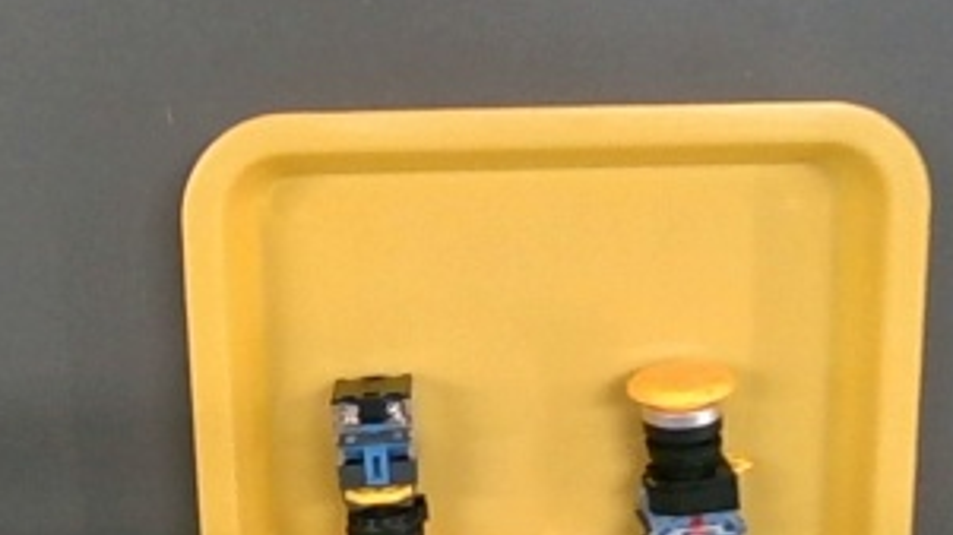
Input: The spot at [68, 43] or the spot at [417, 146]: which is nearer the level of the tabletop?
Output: The spot at [68, 43]
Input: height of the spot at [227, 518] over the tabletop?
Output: 3.1 centimeters
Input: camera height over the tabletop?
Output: 46.8 centimeters
